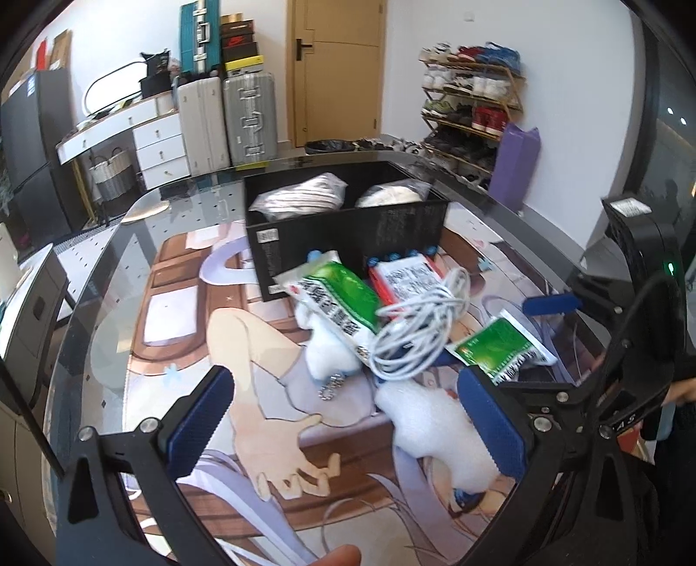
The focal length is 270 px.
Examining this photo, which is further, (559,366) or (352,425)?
(559,366)

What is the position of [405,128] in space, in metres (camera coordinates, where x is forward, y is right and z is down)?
(2.060, 0.536, -1.455)

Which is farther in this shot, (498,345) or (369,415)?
(498,345)

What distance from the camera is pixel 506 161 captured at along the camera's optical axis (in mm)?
1110

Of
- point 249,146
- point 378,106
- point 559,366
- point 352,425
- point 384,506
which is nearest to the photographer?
point 384,506

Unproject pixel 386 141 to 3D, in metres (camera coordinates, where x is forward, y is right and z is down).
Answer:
(2.147, 0.369, -1.345)

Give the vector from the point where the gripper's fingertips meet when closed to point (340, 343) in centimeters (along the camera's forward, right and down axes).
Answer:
(3.8, -0.3, -0.1)

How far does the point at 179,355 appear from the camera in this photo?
0.18m

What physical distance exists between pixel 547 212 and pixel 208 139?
2180 millimetres

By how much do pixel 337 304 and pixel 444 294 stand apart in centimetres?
7.5

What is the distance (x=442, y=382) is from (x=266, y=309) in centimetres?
15.1

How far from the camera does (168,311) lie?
0.21 meters

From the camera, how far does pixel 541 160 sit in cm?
110.3

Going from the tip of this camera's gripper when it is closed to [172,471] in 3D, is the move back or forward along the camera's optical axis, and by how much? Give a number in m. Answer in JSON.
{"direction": "back", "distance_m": 0.081}

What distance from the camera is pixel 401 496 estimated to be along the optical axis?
117 mm

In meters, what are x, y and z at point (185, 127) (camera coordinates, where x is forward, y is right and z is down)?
(1.259, -1.041, -1.047)

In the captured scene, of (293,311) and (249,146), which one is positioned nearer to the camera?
(293,311)

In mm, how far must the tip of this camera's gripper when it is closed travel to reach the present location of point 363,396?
52

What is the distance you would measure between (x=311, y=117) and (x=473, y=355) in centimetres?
246.9

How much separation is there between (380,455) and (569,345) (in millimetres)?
212

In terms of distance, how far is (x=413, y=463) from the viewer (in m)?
0.13

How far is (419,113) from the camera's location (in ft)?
6.05

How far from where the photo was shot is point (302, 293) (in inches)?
6.47

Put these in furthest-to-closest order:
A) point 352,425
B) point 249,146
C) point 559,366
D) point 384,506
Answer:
point 249,146, point 559,366, point 352,425, point 384,506

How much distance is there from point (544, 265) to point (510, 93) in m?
1.38

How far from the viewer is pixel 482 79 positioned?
97.4cm

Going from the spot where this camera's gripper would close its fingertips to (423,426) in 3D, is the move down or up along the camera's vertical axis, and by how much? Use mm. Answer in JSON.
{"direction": "down", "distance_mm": 41}
